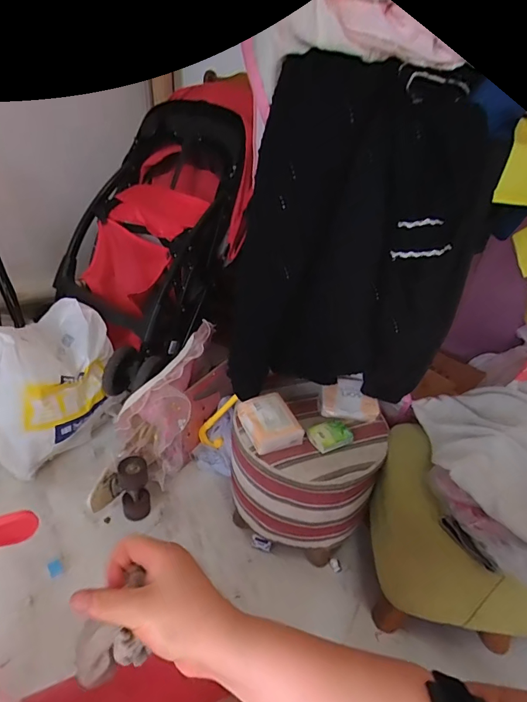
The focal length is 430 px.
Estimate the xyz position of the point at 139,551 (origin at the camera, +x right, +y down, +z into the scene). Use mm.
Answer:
(-94, 152, 321)

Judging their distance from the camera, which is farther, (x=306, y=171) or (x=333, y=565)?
(x=333, y=565)

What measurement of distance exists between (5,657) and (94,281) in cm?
82.3

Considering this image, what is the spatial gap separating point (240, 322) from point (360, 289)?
9.38 inches

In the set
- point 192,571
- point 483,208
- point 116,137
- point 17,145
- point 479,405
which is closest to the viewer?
point 192,571

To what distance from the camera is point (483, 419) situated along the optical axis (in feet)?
2.237

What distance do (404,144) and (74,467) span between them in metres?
0.975

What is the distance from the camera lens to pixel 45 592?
0.783m

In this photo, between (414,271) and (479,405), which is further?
(479,405)

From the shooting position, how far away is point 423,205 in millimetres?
596

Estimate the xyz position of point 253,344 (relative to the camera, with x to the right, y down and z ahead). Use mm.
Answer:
(-19, -13, 817)

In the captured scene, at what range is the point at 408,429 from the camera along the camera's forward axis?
813 mm

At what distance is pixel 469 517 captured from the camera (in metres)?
0.610

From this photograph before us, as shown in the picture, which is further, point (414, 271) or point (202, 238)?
point (202, 238)

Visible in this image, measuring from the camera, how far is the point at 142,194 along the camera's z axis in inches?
44.80

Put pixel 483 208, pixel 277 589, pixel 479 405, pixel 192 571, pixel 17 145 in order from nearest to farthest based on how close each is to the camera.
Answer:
pixel 192 571 < pixel 483 208 < pixel 479 405 < pixel 277 589 < pixel 17 145

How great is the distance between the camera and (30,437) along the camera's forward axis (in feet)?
2.965

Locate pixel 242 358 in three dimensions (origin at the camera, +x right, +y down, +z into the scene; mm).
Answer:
(-41, 15, 832)

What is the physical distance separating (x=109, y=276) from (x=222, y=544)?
28.73 inches

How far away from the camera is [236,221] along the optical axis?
42.26 inches

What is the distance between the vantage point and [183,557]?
0.324 meters

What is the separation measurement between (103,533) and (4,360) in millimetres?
412

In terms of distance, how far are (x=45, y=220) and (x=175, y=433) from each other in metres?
0.663
